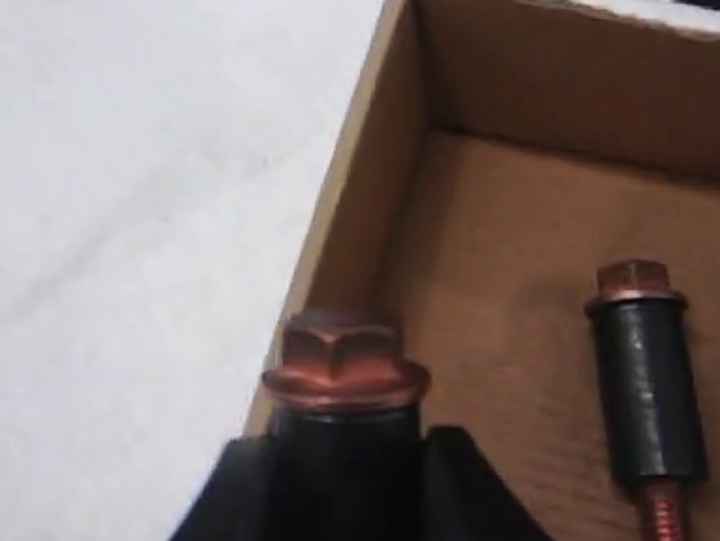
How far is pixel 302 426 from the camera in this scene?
0.11 metres

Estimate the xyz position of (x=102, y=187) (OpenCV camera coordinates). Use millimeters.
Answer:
(-70, -23, 252)

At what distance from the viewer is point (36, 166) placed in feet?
0.84

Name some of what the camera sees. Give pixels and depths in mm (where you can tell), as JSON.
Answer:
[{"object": "bolt", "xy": [345, 366], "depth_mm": 110}, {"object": "box", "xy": [638, 87]}]

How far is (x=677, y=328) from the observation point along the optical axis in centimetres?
20.2

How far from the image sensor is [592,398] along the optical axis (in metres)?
0.21

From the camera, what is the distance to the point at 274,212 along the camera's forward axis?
245mm

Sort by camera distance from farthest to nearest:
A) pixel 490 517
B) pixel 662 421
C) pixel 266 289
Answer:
1. pixel 266 289
2. pixel 662 421
3. pixel 490 517

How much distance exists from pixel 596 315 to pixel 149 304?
10.9 centimetres

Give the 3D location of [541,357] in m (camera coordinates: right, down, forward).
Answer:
(0.042, 0.020, 0.216)

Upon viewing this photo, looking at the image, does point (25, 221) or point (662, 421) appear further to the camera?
point (25, 221)

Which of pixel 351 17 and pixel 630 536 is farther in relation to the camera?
pixel 351 17

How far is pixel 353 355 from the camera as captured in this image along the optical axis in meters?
0.11

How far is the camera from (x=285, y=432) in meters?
0.11

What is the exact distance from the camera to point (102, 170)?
254 mm

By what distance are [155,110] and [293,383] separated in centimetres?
17.2

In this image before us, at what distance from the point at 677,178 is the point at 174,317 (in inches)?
5.15

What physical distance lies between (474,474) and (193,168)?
0.16 meters
